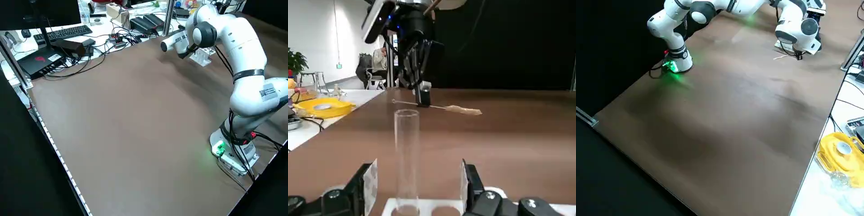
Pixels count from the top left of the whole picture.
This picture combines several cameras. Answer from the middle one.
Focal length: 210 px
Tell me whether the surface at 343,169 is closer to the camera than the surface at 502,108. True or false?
true
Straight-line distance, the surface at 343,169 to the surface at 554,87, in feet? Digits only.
4.3
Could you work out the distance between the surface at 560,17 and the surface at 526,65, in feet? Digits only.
1.1
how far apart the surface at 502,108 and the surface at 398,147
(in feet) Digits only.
2.6
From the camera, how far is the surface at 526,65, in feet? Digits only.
4.2
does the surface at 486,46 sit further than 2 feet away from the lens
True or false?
true
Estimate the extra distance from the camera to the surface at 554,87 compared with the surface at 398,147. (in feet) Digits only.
3.8
